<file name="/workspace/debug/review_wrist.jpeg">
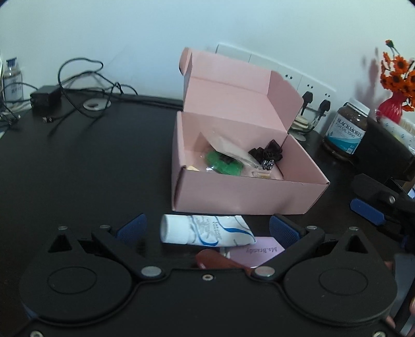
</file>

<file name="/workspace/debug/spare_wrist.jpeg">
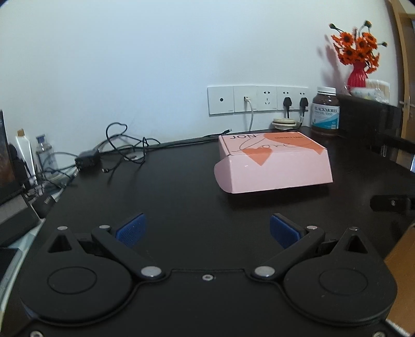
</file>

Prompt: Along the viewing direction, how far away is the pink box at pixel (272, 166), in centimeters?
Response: about 27.4 centimetres

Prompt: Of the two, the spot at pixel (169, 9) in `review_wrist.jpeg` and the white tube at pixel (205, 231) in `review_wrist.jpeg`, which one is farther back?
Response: the spot at pixel (169, 9) in `review_wrist.jpeg`

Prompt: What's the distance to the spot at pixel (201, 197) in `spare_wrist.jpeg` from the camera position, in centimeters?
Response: about 29.1 centimetres

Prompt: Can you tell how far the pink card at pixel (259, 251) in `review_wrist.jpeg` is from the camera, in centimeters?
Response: about 16.8 centimetres

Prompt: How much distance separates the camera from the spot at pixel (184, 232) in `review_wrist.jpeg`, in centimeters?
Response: about 15.5 centimetres

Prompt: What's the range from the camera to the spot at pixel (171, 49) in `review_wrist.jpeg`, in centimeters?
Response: about 38.6 centimetres

